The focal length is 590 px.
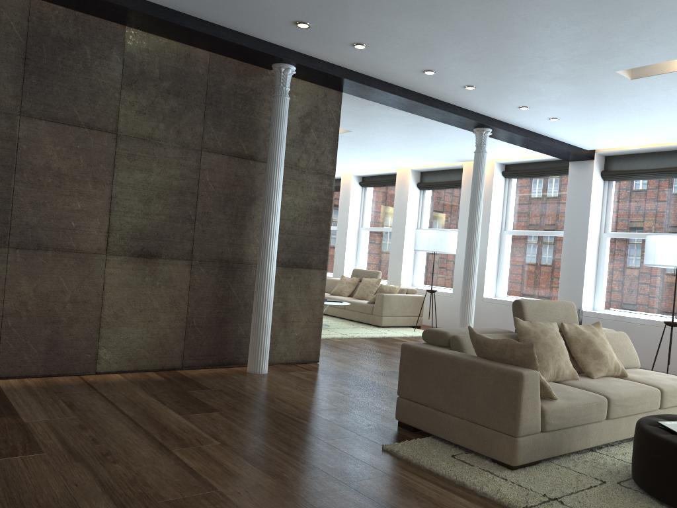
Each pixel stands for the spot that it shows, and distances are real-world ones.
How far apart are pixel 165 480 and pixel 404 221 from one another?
9.27m

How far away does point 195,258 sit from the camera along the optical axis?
5.35m

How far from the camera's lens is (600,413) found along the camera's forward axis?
12.7 ft

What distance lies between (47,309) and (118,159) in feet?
4.36

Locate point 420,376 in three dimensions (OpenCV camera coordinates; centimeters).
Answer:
(55, 82, 394)

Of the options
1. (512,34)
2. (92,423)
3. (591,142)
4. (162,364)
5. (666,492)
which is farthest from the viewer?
(591,142)

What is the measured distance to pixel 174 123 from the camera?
5165mm

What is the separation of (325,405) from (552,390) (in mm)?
1717

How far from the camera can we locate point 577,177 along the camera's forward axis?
8806 mm

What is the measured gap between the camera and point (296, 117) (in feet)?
19.5

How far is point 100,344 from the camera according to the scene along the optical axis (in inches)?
192

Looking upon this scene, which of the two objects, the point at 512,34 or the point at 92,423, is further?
the point at 512,34

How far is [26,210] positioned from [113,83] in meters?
1.24

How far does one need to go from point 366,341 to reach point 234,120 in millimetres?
3908

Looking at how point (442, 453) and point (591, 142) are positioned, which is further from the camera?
point (591, 142)

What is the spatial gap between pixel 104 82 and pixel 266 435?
314cm

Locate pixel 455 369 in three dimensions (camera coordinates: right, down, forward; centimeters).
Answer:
(74, 73, 370)

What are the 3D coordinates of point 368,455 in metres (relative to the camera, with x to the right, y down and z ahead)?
(0.18, 1.19, 3.45)

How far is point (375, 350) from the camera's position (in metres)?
7.44

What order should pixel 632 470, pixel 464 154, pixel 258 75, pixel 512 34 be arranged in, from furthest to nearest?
pixel 464 154 > pixel 258 75 > pixel 512 34 > pixel 632 470

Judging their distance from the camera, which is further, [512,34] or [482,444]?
[512,34]

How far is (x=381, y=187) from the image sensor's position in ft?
42.2

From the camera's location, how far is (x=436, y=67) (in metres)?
5.50
